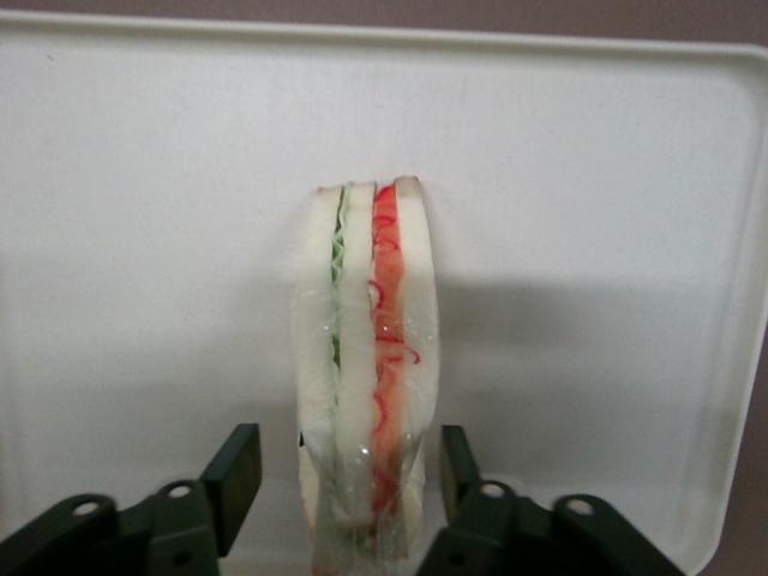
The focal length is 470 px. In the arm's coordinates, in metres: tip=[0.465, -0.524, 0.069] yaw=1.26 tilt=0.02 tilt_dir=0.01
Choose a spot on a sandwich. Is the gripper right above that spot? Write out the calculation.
Sandwich: pixel (369, 384)
Going straight down, the gripper lands at: (352, 443)
Gap right in the image ≈ 0.006 m
Gap up in the image ≈ 0.027 m
Image right, in the arm's axes = (cos(yaw), sin(yaw)) = (cos(1.26), sin(1.26)) = (0.306, 0.952)
Image up, in the arm's axes = (-sin(yaw), cos(yaw)) = (-0.952, 0.306)
Move = gap right × image right + gap up × image up = 0.006 × (0.306, 0.952) + 0.027 × (-0.952, 0.306) = (-0.024, 0.014) m
Target = tip + move = (0.465, -0.524) + (-0.024, 0.014) = (0.441, -0.510) m
Length of the move = √((-0.024)² + 0.014²) = 0.028 m
Lined up (within 0.02 m)? 0.028 ≥ 0.02, so no
